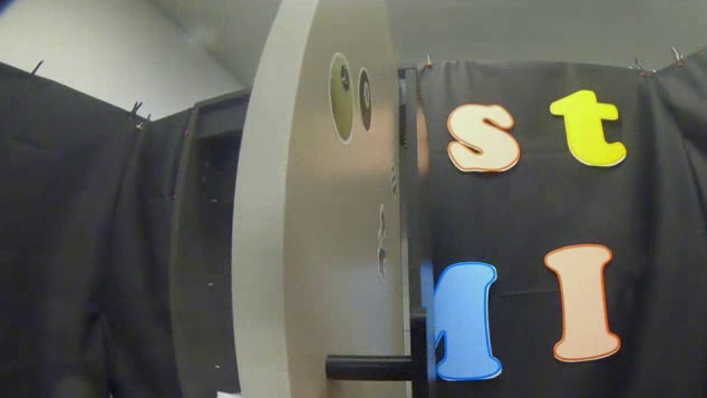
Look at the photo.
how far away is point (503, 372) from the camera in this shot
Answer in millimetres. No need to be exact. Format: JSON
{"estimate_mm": 612}
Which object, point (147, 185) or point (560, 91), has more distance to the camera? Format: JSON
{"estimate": "point (147, 185)"}
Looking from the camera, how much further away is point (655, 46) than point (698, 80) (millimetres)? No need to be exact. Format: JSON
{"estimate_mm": 796}
